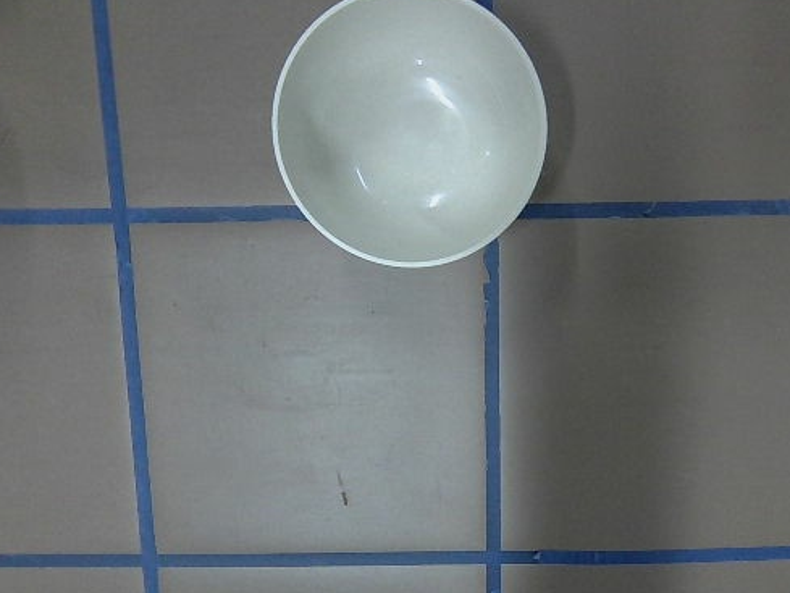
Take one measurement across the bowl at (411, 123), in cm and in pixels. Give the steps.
True size ≈ 15.4 cm
Edges: (272, 125), (546, 125)
Size in pixels = 546 - 272 = 274 px
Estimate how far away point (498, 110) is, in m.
0.462
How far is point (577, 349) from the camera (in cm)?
51.0
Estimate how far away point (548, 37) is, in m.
0.470
